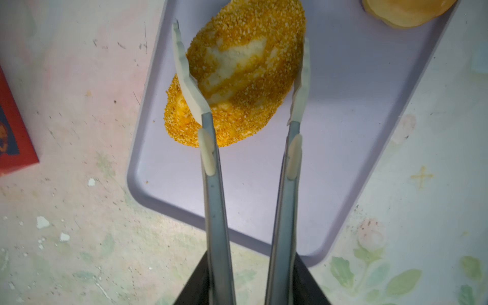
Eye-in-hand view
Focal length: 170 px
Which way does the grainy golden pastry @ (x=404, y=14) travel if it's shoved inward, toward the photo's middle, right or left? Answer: left
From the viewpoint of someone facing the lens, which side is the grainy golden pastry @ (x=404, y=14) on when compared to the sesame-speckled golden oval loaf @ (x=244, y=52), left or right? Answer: left
